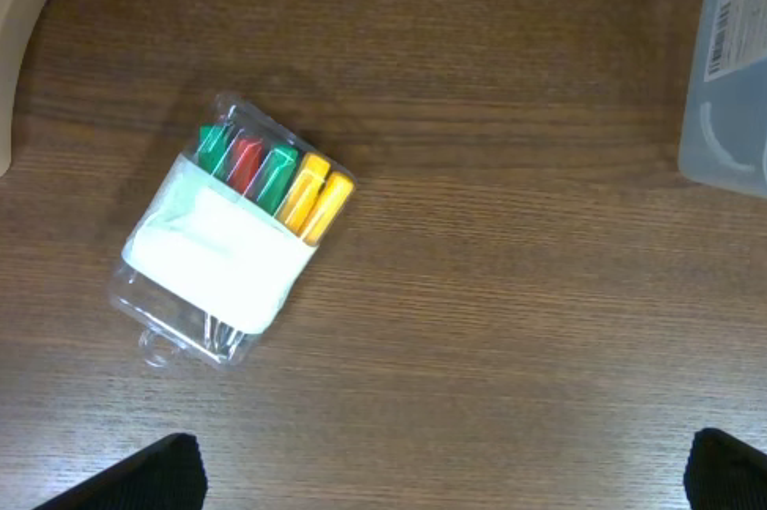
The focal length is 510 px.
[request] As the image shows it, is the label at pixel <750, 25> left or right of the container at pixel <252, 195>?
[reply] Right
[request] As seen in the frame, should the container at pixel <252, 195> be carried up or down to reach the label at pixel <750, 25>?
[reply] Up
